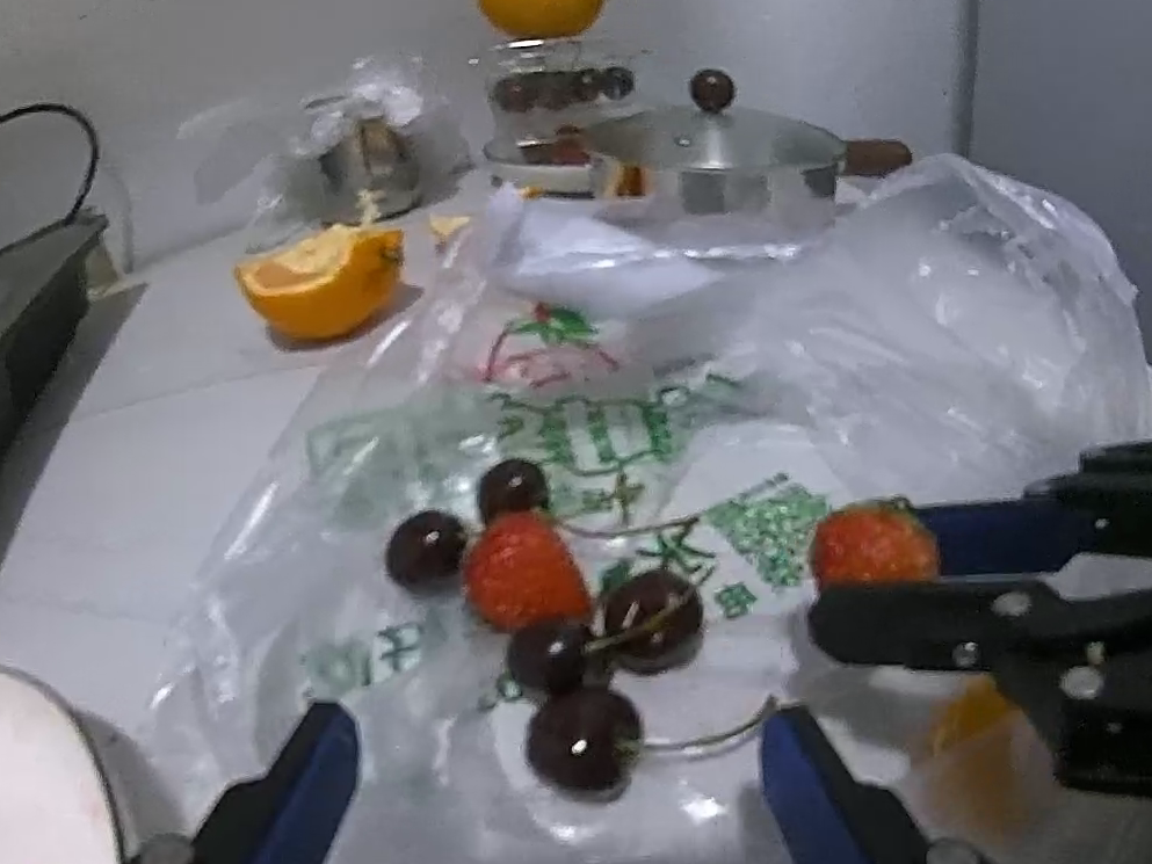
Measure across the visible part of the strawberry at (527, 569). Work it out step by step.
Actual size ≈ 3.2 cm
Edges: (464, 580), (574, 561)
Size in the image = √((574 − 464)² + (580 − 561)²) = 112 px
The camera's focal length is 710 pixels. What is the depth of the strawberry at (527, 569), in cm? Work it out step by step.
Distance from the camera = focal length × actual size / size in the image = 710 × 3.2 / 112 = 20.3 cm
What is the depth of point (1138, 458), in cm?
13.5
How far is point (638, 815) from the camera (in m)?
0.168
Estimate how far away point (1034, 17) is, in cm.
35.8
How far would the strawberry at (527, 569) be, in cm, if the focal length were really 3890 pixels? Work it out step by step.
Distance from the camera = focal length × actual size / size in the image = 3890 × 3.2 / 112 = 111.1 cm
